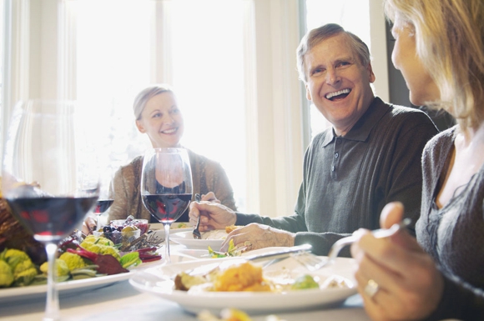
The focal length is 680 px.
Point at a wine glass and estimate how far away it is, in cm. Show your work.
Location: (166, 186)
Opposite edges: (166, 148), (168, 262)
Size in the image = sqrt((168 - 166)^2 + (262 - 148)^2) = 114 px
Physical size: about 19.6 cm
Distance = focal length * physical size / size in the image = 680 * 19.6 / 114 = 116.9 cm
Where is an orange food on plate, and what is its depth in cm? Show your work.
Location: (241, 278)
Opposite edges: (214, 280), (263, 278)
Size in the image = sqrt((263 - 214)^2 + (280 - 278)^2) = 49 px
Physical size: about 6.0 cm
Distance = focal length * physical size / size in the image = 680 * 6.0 / 49 = 83.3 cm
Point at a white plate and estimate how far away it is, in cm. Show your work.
Location: (246, 299)
Opposite edges: (129, 281), (355, 289)
Size in the image = sqrt((355 - 129)^2 + (289 - 281)^2) = 226 px
Physical size: about 26.8 cm
Distance = focal length * physical size / size in the image = 680 * 26.8 / 226 = 80.6 cm
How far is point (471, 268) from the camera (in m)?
0.994
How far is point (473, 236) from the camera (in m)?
0.986
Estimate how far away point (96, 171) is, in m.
0.856
